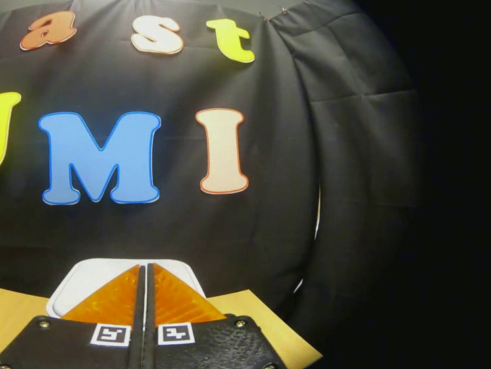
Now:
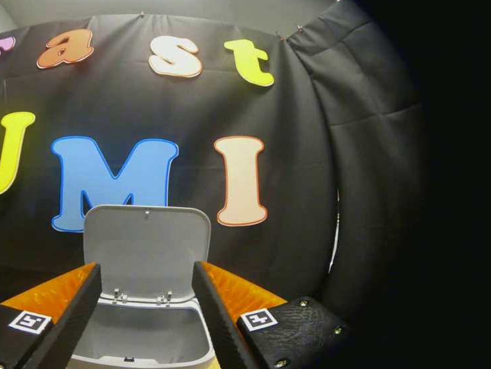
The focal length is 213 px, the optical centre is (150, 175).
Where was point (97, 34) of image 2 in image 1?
[80, 15]
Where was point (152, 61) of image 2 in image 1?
[134, 39]
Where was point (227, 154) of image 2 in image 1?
[208, 125]
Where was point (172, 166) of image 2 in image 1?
[155, 137]
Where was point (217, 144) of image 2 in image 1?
[198, 115]
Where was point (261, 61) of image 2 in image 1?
[242, 39]
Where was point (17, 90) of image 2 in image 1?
[1, 72]
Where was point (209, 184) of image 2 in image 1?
[191, 153]
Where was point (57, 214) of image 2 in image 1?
[47, 188]
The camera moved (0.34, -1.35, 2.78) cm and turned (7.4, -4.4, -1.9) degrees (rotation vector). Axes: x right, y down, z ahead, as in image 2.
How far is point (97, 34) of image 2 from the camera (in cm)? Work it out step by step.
In image 1: (80, 15)
Lens distortion: too large to triangulate
Estimated depth ≈ 62.4 cm
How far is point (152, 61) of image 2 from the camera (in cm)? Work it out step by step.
In image 1: (134, 39)
Lens distortion: too large to triangulate
Estimated depth ≈ 62.5 cm
